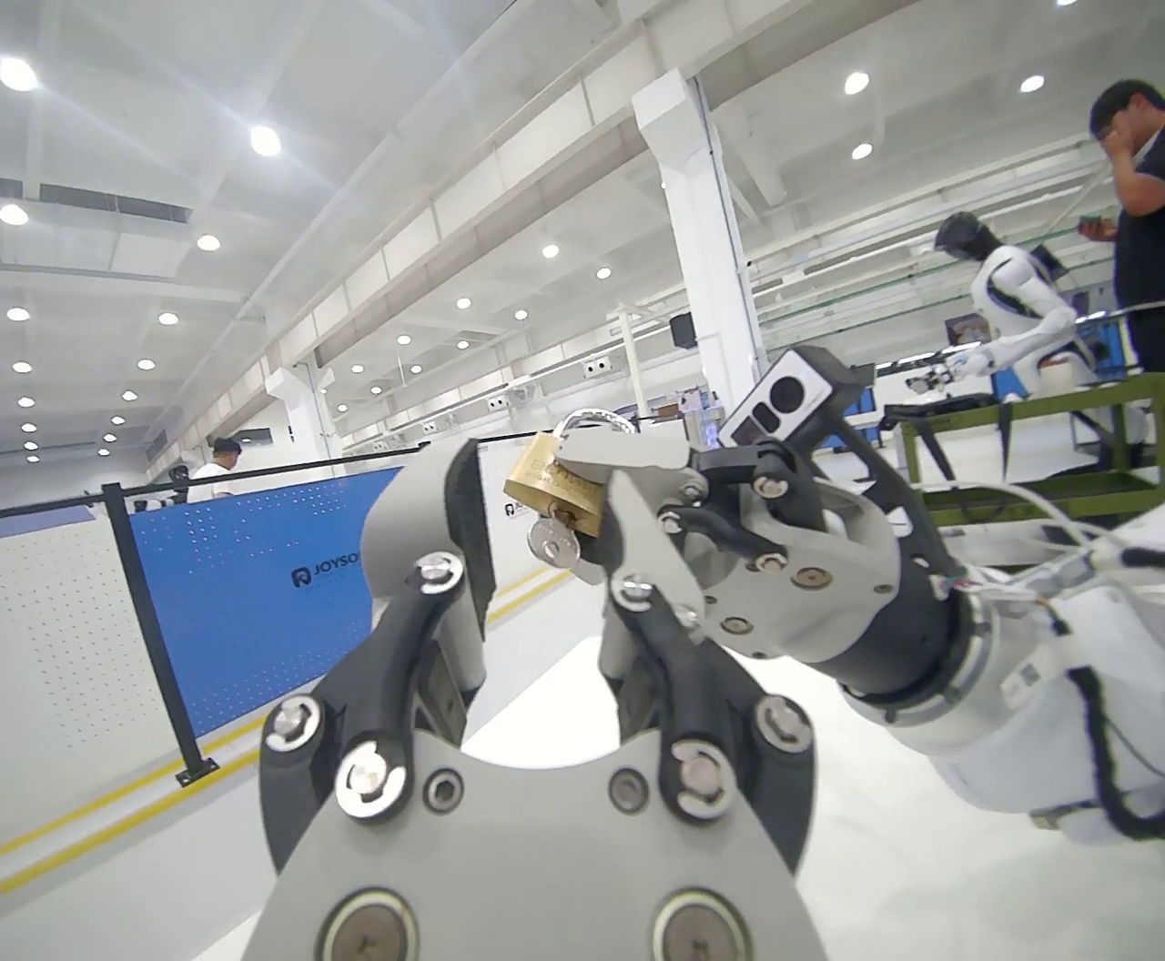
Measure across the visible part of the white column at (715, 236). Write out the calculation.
True span ≈ 85.4 cm
Edge pixels: (676, 247), (738, 231)
Span in pixels = sqrt((738 - 676)^2 + (247 - 231)^2) = 64 px
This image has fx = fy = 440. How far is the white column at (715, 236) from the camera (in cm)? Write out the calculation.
Depth = focal length * true span / span in pixels = 440 * 85.4 / 64 = 587.1 cm
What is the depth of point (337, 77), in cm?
513.6
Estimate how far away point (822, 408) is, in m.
0.201
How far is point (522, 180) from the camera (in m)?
6.752
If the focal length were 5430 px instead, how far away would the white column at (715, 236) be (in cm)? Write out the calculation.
Depth = focal length * true span / span in pixels = 5430 * 85.4 / 64 = 7245.7 cm
